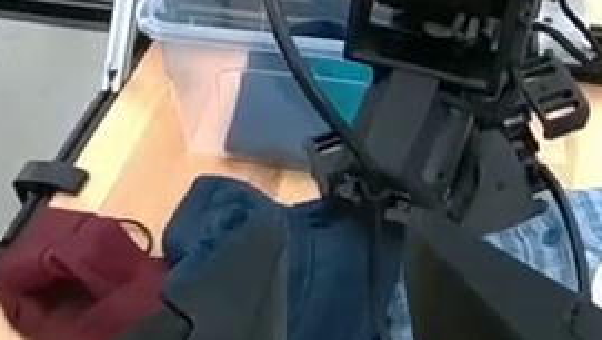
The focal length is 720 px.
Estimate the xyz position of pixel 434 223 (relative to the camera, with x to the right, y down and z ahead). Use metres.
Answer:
(0.018, 0.007, 0.098)

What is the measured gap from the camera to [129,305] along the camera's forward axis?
1.561 feet

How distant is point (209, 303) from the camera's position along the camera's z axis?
0.074 metres

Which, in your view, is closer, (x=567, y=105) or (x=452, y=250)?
(x=452, y=250)

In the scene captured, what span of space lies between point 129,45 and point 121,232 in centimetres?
26.1

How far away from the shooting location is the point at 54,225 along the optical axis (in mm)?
533

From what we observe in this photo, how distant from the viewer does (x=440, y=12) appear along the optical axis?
33.0 centimetres

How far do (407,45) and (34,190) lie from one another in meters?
0.391

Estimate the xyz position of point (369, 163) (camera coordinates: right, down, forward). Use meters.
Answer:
(0.032, -0.004, 0.338)

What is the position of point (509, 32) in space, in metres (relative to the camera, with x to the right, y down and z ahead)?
(0.096, -0.064, 0.330)

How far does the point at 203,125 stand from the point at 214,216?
0.353ft

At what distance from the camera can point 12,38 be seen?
7.146 feet

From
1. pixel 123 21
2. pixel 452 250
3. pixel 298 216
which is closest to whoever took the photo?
pixel 452 250

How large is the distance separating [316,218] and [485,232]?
0.114m

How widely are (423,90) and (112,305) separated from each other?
25.8 cm

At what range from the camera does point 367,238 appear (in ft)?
1.499

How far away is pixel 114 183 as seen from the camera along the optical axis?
2.018 feet

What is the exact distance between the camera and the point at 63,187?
0.603 m

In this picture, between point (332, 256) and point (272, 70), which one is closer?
point (332, 256)

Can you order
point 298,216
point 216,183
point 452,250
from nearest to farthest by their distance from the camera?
point 452,250 < point 298,216 < point 216,183

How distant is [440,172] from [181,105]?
12.01 inches

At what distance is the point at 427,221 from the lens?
0.098 metres

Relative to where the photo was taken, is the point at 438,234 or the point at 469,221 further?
the point at 469,221
